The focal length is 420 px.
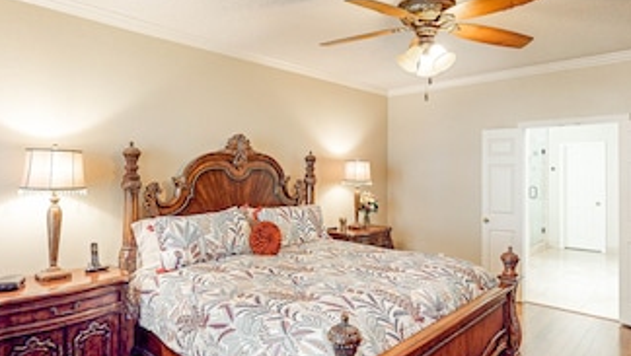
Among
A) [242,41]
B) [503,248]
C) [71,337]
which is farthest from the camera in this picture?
[503,248]

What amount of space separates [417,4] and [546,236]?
7.60 m

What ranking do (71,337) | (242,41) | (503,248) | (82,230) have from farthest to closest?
(503,248) > (242,41) > (82,230) > (71,337)

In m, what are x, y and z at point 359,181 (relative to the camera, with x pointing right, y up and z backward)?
(0.54, -0.04, -5.01)

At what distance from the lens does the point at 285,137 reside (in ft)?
15.3

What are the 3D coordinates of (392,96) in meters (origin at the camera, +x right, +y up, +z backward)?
(1.13, 1.19, -6.00)

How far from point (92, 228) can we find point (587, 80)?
4.84 meters

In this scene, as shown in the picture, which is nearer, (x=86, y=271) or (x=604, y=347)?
(x=86, y=271)

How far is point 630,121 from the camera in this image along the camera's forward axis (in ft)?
13.1

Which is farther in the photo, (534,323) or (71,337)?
(534,323)

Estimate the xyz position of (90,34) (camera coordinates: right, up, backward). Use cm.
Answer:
(-168, 109, -322)

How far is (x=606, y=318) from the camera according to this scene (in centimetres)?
424

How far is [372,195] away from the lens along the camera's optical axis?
19.1 feet

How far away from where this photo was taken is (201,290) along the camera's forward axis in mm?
2586

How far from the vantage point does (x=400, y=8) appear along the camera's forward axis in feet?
7.62

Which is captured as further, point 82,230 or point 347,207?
point 347,207

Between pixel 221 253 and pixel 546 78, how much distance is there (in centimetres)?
388

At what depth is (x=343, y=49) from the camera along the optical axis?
13.4 feet

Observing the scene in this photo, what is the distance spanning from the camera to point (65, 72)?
3.11m

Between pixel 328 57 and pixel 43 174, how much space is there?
275 cm

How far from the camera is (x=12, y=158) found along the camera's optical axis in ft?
9.46

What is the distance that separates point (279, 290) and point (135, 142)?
1845 millimetres

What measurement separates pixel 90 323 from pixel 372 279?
1.77 m
